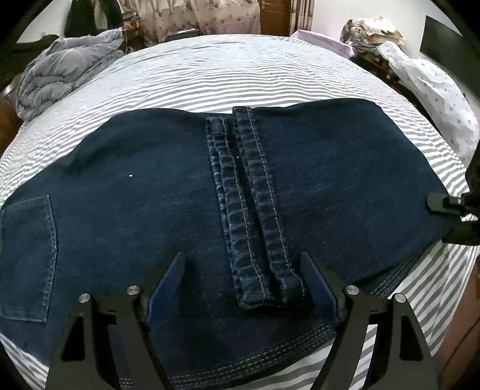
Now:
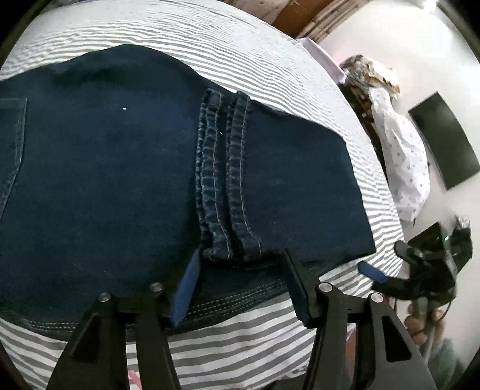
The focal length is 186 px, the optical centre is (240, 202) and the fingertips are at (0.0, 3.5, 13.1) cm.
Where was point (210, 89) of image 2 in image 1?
[208, 118]
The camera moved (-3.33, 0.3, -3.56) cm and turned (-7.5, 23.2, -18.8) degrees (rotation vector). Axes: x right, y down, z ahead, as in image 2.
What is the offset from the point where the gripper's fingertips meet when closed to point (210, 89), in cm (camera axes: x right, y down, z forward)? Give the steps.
Match in image 1: (208, 118)
Lens distortion: noticeable, but triangulation still works here
Corrected for the turn = (208, 118) rotated by (7.5, -23.2, 18.8) degrees = (158, 51)
Shift in x = 158 - 210 = -52 px
Pixels from centre = 158 - 240 = -82 px
Depth = (focal length × move right - pixels from centre × move ahead) / shift = (186 × (-3.33) - (-82) × (-3.56)) / (-52) = (-619.38 - 291.92) / (-52) = -911.3 / (-52) = 17.5 cm
Right of the camera ≈ -3.3 cm
Down from the camera ≈ -12.5 cm
From the fingertips = (right, down, depth) - fingertips = (-3.3, -12.5, 17.5) - (0.0, 3.5, 13.1) = (-3.3, -16.0, 4.4) cm
Between the fingers? no
